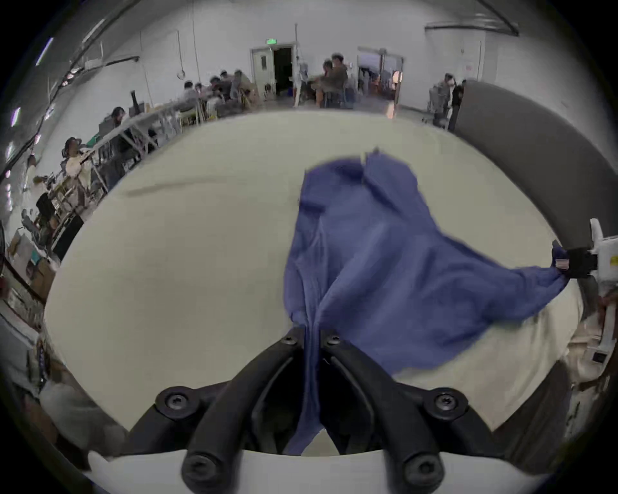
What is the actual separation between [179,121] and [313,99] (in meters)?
3.331

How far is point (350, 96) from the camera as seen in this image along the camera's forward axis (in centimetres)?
415.0

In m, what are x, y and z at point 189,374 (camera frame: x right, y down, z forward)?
(-0.133, 0.141, 0.142)

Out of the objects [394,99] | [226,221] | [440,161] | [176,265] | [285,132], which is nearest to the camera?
[176,265]

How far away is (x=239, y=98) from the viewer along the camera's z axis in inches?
123.50

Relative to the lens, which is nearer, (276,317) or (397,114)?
(276,317)

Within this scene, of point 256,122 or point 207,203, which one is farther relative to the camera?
point 256,122

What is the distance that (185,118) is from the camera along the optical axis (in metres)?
3.127

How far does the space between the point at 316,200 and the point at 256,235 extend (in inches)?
4.72

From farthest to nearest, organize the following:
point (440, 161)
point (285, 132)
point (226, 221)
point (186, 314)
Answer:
1. point (285, 132)
2. point (440, 161)
3. point (226, 221)
4. point (186, 314)

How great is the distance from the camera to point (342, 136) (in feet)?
1.781

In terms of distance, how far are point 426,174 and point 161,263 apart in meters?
0.608

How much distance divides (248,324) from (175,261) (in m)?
0.162

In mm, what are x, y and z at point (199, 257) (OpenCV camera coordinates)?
(-164, 14, 242)

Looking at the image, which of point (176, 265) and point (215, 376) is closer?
point (215, 376)

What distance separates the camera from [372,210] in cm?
28.9

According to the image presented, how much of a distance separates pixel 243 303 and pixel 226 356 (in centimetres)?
6.5

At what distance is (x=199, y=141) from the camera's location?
2.023 feet

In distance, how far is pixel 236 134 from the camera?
0.608 m

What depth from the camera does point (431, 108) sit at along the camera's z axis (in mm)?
3065

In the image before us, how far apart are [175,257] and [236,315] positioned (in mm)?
152

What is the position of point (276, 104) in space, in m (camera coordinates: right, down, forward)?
(-0.821, -3.628, 3.680)

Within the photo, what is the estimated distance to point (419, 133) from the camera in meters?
0.658
